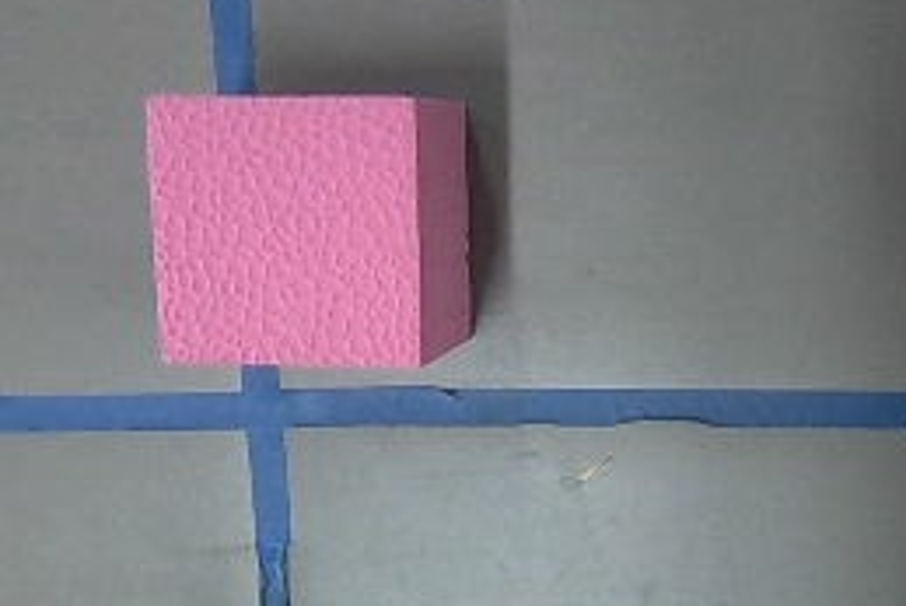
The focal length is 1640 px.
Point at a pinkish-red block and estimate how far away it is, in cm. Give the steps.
Location: (309, 218)
Endpoints: (155, 231), (466, 231)
Span in pixels = 466 − 155 = 311 px
Actual span ≈ 7.2 cm
Depth = focal length × actual span / span in pixels = 1640 × 7.2 / 311 = 38.0 cm
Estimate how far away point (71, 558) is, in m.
0.447
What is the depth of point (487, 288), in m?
0.421
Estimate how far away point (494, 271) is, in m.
0.420
